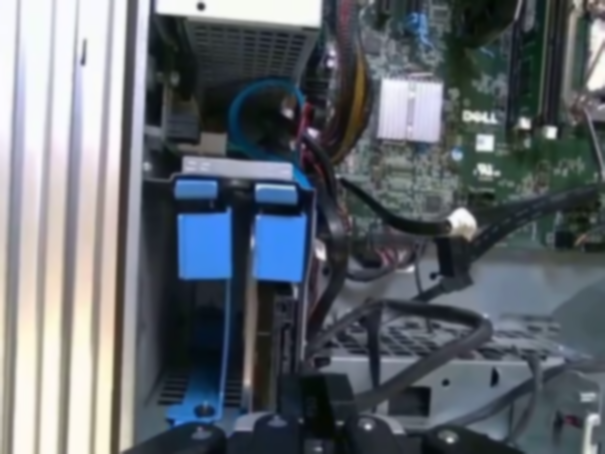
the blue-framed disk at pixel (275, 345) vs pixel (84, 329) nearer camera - The blue-framed disk at pixel (275, 345)
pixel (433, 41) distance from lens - 33.7 cm
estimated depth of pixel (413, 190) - 33.8 cm
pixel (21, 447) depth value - 31.7 cm
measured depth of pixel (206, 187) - 18.1 cm
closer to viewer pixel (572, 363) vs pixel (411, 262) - Pixel (572, 363)
